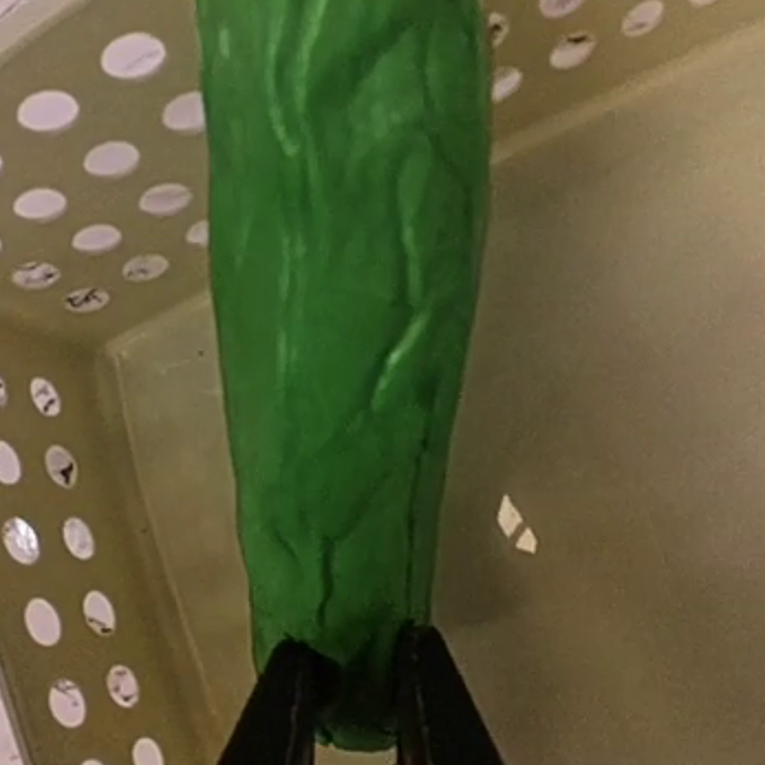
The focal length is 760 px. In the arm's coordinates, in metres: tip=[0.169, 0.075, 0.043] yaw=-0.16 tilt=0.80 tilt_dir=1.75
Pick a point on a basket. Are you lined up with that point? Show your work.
Basket: at (733, 585)
Where the gripper would land if lowered straight down: (343, 666)
Offset right in the image ≈ 0.059 m
Offset up in the image ≈ 0.003 m
Image right, in the arm's axes = (cos(yaw), sin(yaw)) = (cos(-0.16), sin(-0.16)) = (0.987, -0.159)
Image up, in the arm's axes = (-sin(yaw), cos(yaw)) = (0.159, 0.987)
Move = offset right × image right + offset up × image up = 0.059 × (0.987, -0.159) + 0.003 × (0.159, 0.987) = (0.059, -0.006) m
Goal = tip + move = (0.169, 0.075) + (0.059, -0.006) = (0.228, 0.069) m
Distance to move = √(0.059² + (-0.006)²) = 0.059 m
Lined up (within 0.02 m)? 0.059 ≥ 0.02, so no
